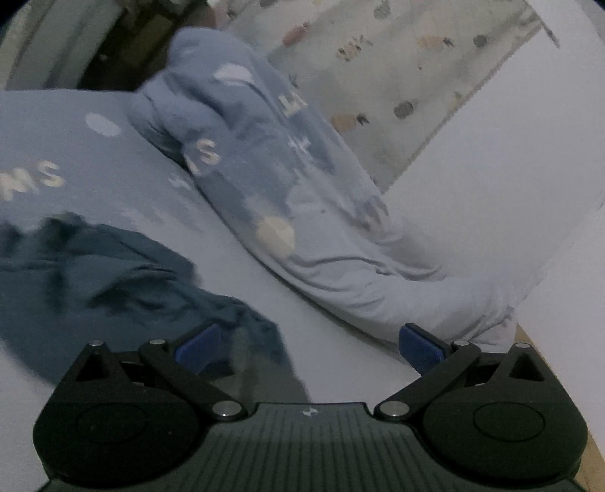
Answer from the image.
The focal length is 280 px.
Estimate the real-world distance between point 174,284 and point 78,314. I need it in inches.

Best guess: 5.0 in.

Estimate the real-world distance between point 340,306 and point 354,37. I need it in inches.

Best guess: 41.6 in.

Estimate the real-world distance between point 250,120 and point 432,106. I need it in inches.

Best guess: 33.2 in.

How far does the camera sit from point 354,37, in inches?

Point 354,37 sits about 35.4 in away.

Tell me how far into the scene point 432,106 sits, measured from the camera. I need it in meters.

I'd estimate 0.985 m.

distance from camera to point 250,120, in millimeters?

Depth: 533 mm.

